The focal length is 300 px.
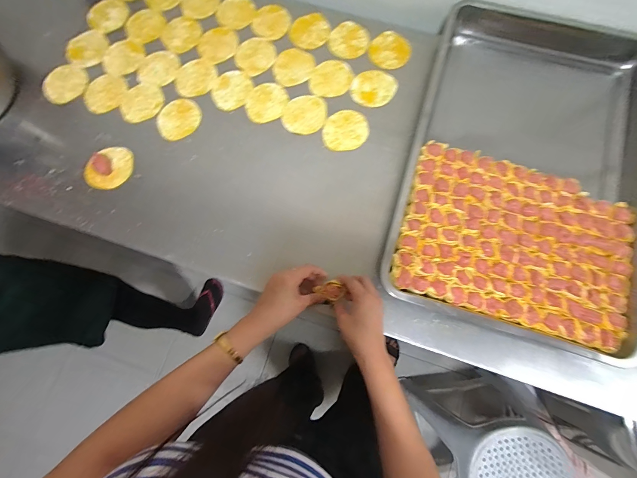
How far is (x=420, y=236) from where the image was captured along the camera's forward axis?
1.617ft

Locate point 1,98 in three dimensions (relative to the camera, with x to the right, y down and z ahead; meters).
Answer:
(-0.612, -0.272, 0.581)

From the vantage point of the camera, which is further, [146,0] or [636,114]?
[146,0]

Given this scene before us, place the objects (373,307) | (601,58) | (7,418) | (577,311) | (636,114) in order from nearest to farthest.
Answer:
1. (373,307)
2. (577,311)
3. (636,114)
4. (601,58)
5. (7,418)

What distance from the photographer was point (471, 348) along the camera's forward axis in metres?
0.49

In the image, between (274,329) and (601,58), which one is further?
(601,58)

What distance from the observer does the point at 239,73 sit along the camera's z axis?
1.978 ft

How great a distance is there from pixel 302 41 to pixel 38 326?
0.86 metres

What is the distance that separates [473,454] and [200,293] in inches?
41.58

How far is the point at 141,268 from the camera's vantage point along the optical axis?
4.024 ft

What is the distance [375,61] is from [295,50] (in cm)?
16.2

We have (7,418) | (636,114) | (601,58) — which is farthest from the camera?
(7,418)

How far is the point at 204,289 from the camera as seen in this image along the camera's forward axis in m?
1.26

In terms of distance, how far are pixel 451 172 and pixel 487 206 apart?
8.2 centimetres

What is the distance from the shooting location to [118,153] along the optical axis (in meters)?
0.56

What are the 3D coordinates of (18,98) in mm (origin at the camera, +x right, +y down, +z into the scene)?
(-598, -280, 599)

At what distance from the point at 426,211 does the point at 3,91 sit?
0.82 m

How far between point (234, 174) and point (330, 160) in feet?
0.59

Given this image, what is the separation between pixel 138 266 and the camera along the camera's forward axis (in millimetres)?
1218

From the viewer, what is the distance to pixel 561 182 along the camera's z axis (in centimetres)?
51.2

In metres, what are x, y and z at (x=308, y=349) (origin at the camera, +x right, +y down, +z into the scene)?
(-0.041, 0.450, 1.222)

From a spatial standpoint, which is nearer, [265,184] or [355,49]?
[265,184]

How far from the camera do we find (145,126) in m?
0.59
